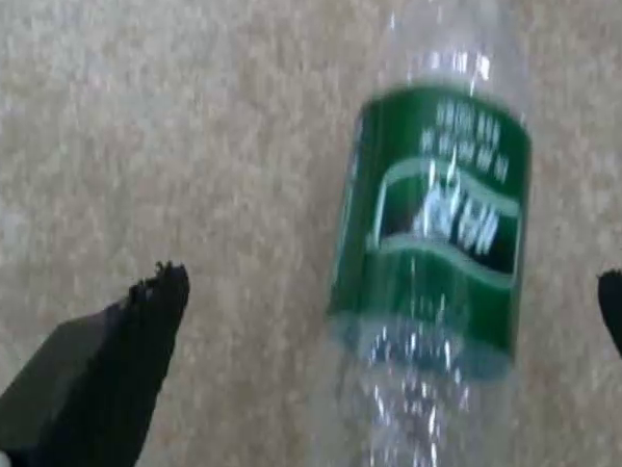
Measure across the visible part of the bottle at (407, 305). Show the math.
Physical span ≈ 5.4 cm
Opposite edges: (330, 293), (516, 322)
Apparent span = sqrt((516 - 330)^2 + (322 - 293)^2) = 188 px
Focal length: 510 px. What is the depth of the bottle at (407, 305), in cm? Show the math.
Depth = focal length * physical span / apparent span = 510 * 5.4 / 188 = 14.6 cm
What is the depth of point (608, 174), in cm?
21.8
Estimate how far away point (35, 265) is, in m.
0.190
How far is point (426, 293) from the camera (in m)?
0.138
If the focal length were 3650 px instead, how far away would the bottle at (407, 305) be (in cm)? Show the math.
Depth = focal length * physical span / apparent span = 3650 * 5.4 / 188 = 104.8 cm
